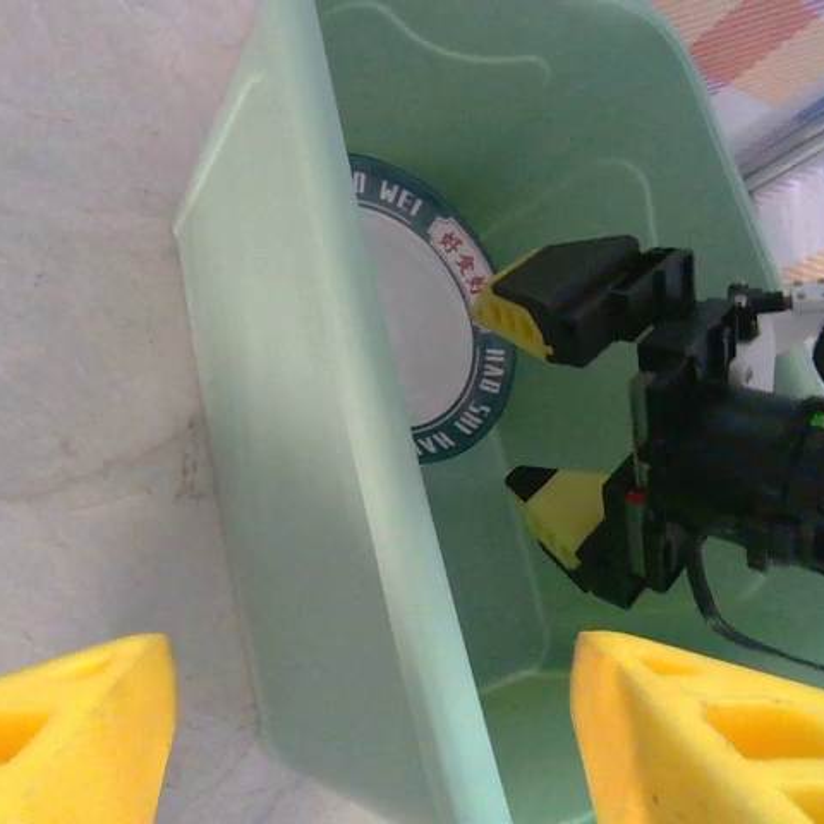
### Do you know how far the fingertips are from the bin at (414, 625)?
3.0 inches.

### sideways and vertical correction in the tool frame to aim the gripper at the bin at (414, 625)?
Right by 0.4 inches / down by 1.9 inches.

